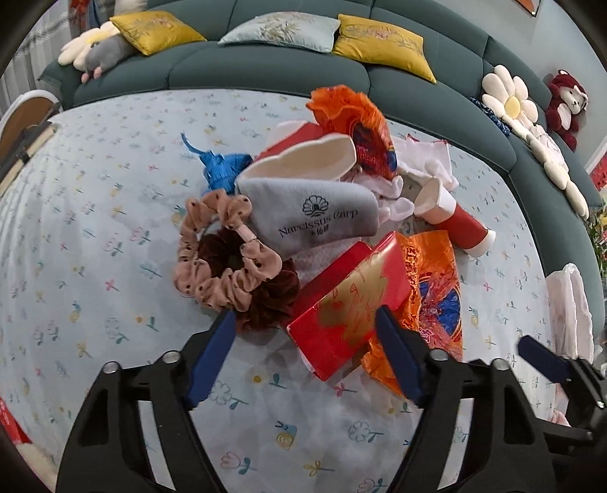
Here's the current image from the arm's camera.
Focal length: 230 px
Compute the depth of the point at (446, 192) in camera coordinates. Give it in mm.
approximately 173 mm
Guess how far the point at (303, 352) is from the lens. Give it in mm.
approximately 115 mm
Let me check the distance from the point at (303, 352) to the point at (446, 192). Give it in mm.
approximately 171 mm
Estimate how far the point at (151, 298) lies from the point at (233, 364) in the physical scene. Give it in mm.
approximately 78 mm
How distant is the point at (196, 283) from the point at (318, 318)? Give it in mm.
approximately 72 mm
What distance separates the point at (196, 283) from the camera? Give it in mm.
approximately 125 mm
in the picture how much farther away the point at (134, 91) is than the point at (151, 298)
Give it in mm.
approximately 417 mm
